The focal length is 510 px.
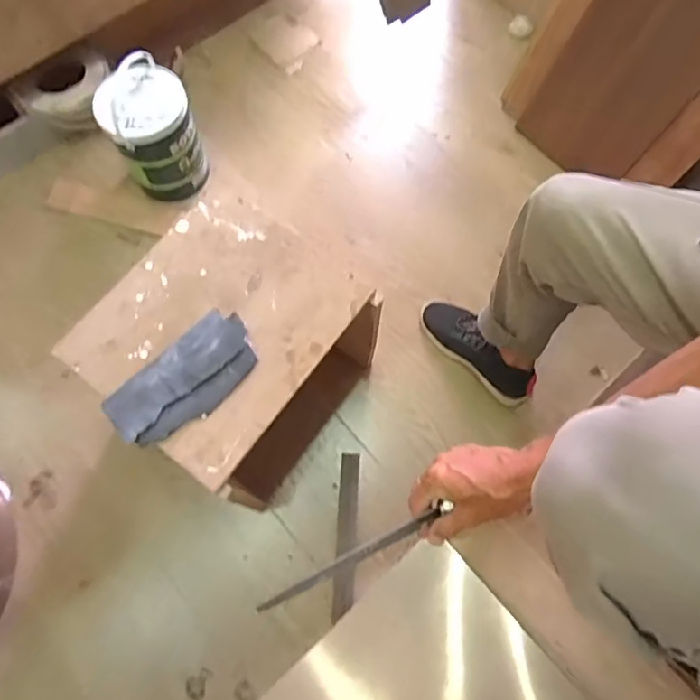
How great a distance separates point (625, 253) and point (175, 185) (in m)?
0.956

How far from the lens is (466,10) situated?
1.408m

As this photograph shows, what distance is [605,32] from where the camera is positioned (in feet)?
3.482

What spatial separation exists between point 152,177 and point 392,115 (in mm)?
617

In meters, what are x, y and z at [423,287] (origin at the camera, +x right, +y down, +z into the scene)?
(0.162, -0.139, 1.140)

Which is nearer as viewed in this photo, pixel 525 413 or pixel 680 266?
pixel 680 266

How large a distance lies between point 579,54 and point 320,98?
60.7 centimetres

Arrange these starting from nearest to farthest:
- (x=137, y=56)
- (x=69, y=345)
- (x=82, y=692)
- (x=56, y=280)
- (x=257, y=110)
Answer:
(x=69, y=345) → (x=82, y=692) → (x=137, y=56) → (x=56, y=280) → (x=257, y=110)

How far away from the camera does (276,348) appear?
2.354 ft

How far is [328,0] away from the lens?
1460 mm

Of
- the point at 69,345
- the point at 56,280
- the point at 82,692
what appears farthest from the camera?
the point at 56,280

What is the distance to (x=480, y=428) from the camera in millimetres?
1058

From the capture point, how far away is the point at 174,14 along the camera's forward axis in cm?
125.5

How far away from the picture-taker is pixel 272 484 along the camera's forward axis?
988 millimetres

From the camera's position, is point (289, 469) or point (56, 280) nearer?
point (289, 469)

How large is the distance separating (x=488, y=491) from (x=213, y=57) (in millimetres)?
1322

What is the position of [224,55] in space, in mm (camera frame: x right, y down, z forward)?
(-329, -771, 1324)

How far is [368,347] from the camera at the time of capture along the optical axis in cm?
107.5

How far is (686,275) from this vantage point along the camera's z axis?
0.486 metres

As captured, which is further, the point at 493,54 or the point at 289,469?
the point at 493,54

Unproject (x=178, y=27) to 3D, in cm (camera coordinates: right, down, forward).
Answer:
(-44.2, -82.9, 129.7)

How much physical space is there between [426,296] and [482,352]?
0.210 m

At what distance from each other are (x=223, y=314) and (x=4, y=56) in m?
0.789
